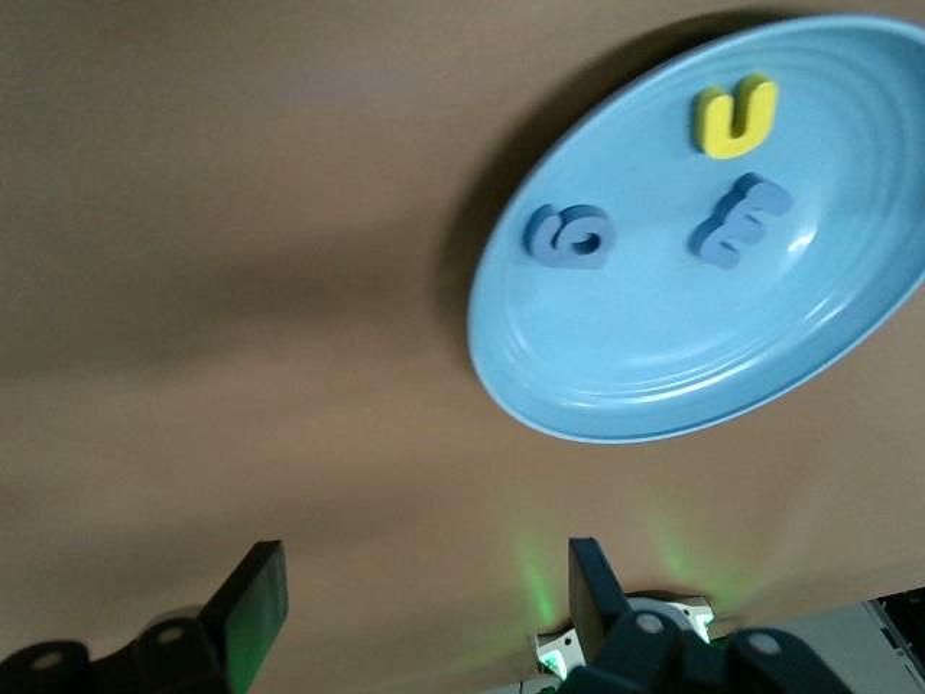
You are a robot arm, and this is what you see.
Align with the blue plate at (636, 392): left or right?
right
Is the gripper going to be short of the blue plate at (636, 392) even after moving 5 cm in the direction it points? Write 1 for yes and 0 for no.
1
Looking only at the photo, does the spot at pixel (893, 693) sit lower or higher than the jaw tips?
lower
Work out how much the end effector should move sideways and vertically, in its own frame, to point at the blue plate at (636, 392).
right by 9.6 cm; up by 2.5 cm
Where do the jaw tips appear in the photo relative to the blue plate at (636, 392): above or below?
below
